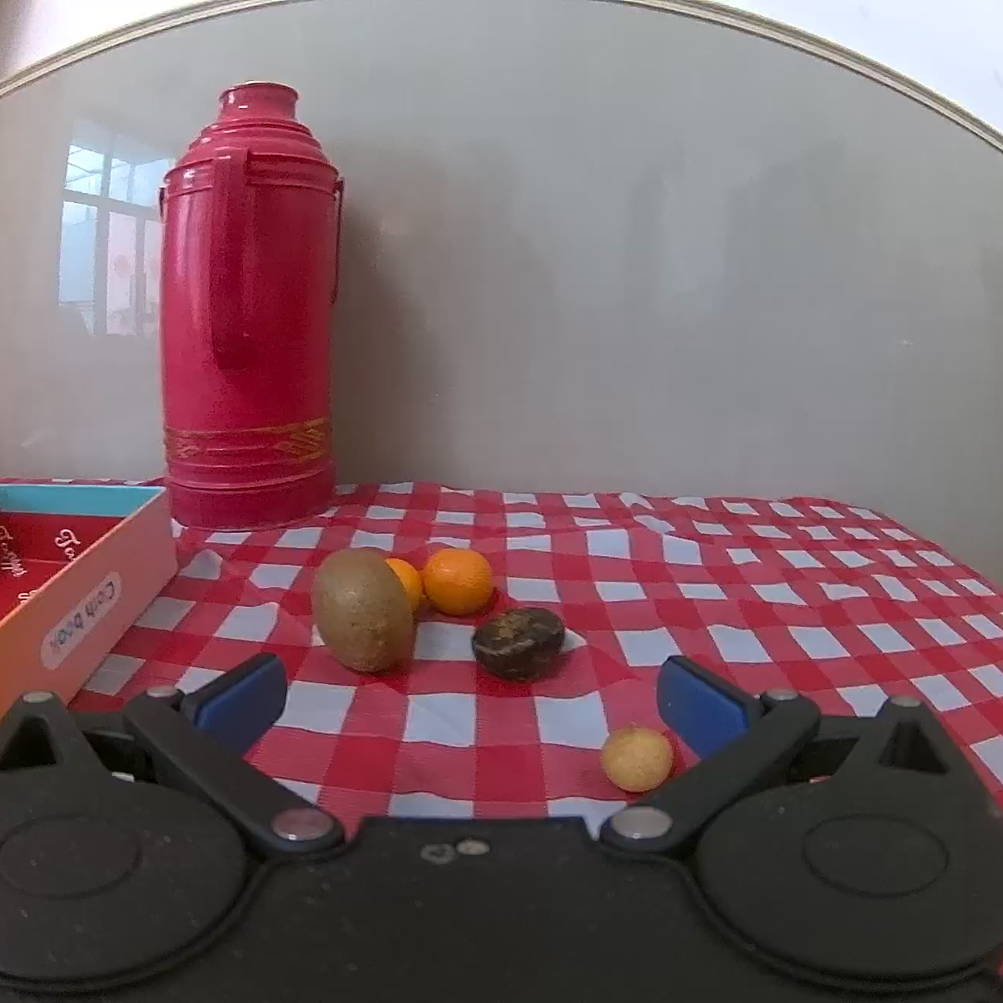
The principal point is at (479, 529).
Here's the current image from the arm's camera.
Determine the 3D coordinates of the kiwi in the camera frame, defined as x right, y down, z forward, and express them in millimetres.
(-47, 38, 242)
